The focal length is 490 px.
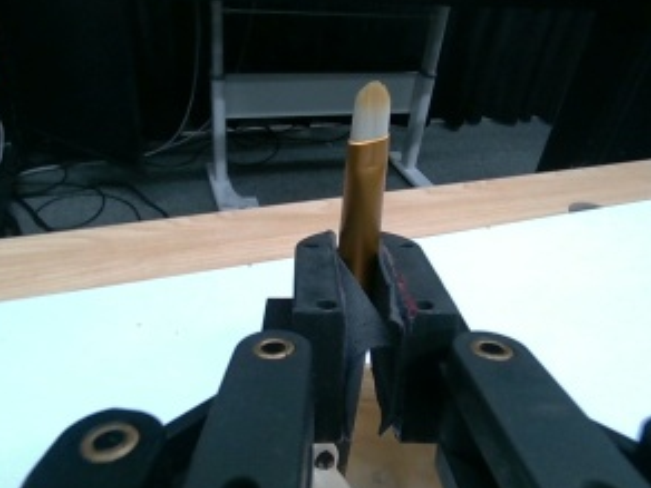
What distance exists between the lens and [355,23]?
62.26 inches

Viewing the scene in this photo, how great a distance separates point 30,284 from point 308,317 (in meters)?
0.317

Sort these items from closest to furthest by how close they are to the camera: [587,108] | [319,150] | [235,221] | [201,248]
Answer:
[201,248]
[235,221]
[587,108]
[319,150]

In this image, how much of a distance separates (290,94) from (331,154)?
0.424 m

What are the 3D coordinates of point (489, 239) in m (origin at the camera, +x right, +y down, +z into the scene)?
(0.130, -0.003, 0.389)

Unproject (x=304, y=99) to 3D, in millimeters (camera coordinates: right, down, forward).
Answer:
(-74, -492, 1650)

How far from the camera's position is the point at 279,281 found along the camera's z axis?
1.059 ft

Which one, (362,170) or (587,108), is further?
(587,108)

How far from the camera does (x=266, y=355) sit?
0.229ft

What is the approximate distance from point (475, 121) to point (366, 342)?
245.7cm

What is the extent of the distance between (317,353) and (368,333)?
12 mm

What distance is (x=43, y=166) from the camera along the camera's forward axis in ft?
5.626

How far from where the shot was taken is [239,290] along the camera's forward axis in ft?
1.025

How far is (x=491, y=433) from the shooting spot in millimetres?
59

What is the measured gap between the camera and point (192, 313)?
29.2 cm

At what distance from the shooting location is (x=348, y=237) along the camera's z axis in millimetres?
110

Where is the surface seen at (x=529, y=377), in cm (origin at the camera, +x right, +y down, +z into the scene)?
(2.8, 1.8, 6.6)

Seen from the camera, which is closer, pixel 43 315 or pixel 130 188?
pixel 43 315

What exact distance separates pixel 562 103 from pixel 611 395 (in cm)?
134.0

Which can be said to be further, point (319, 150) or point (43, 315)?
point (319, 150)

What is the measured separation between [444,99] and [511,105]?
397mm

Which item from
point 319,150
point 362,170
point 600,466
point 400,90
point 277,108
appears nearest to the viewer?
point 600,466

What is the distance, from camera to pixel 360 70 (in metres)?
1.691
